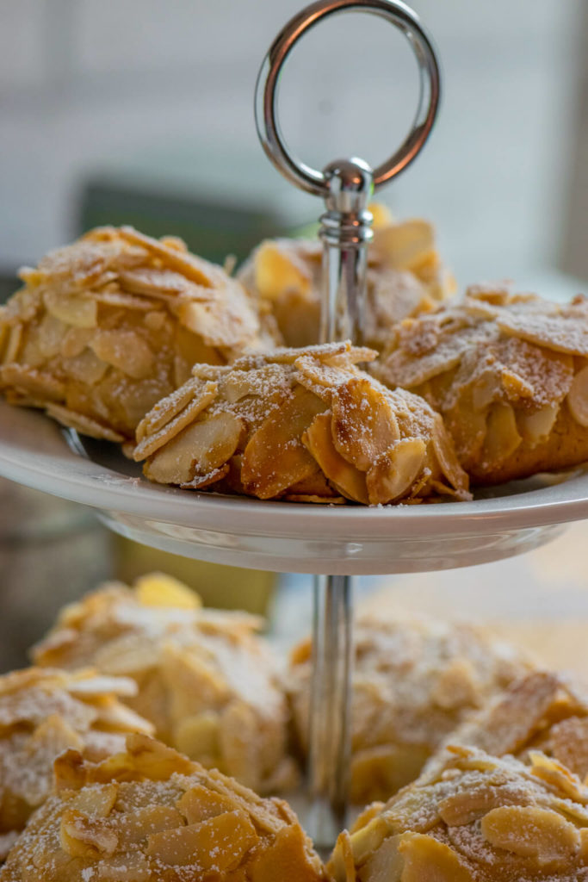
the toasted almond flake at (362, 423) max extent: 21mm.
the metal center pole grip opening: 11mm.
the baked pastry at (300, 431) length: 70mm.
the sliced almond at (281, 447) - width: 16mm.
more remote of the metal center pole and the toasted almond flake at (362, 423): The metal center pole.
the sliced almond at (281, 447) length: 26mm.
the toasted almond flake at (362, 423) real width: 14mm.
